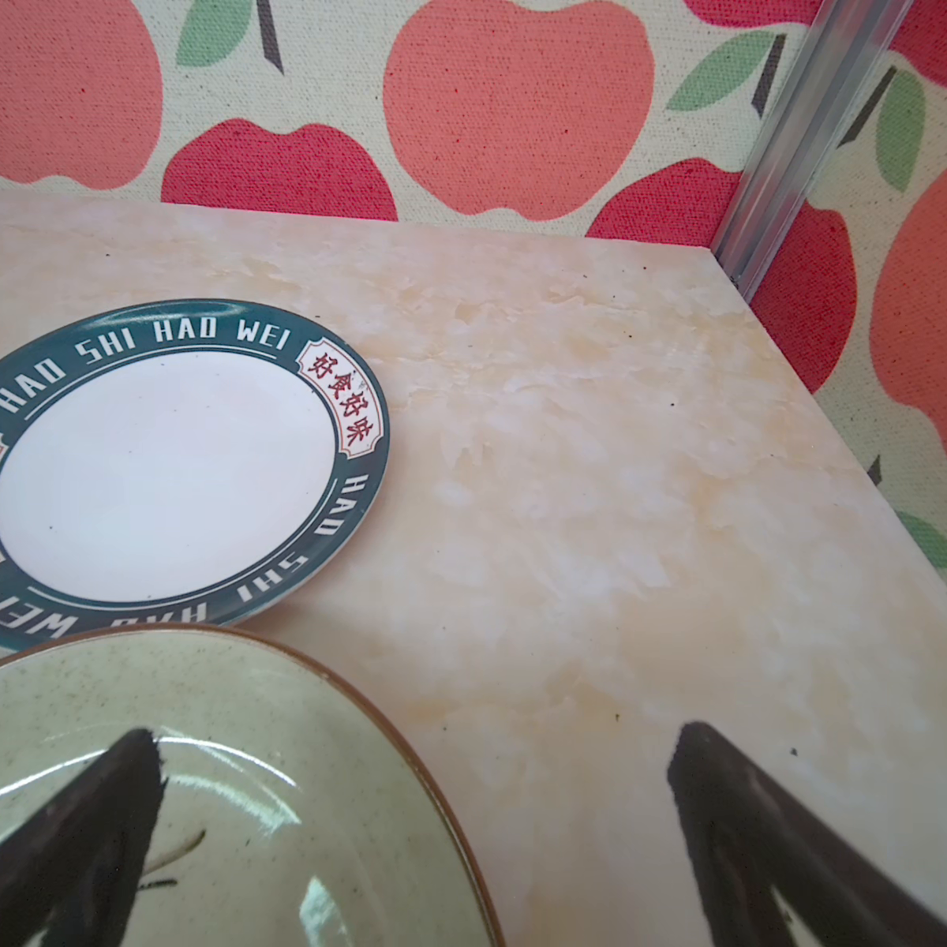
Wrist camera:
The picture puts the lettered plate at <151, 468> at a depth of 8.7 in.
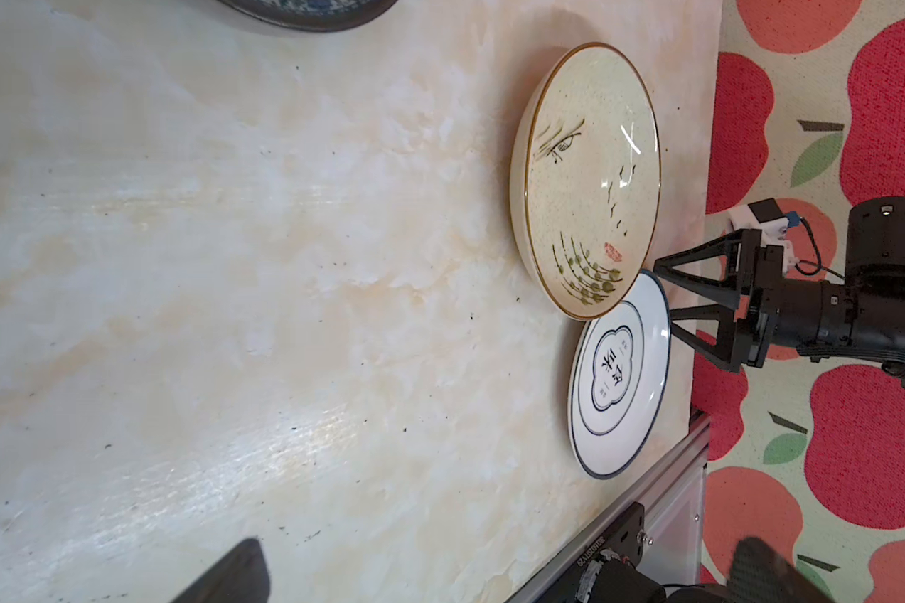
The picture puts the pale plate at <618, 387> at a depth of 17.6 in.
